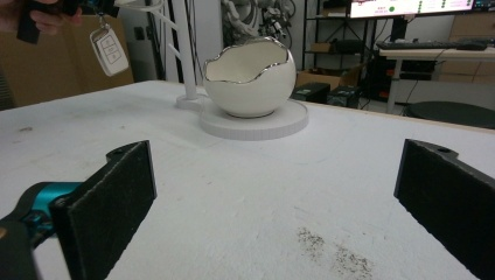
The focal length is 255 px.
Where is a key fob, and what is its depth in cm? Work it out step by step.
Pixel: (109, 53)
Endpoints: (97, 56), (119, 45)
Apparent size = sqrt((119 - 97)^2 + (56 - 45)^2) = 25 px
Actual size: about 3.4 cm
Depth = focal length * actual size / apparent size = 255 * 3.4 / 25 = 34.7 cm
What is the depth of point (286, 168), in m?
0.261
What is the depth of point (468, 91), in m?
1.452
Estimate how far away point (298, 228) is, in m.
0.185
